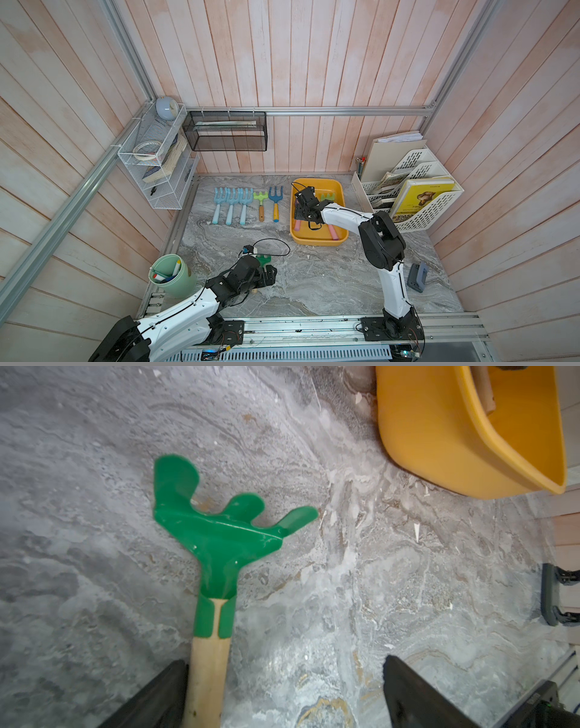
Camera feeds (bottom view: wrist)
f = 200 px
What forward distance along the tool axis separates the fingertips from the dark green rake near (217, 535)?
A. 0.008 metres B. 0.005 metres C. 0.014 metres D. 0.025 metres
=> D
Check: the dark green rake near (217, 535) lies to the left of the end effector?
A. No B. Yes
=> B
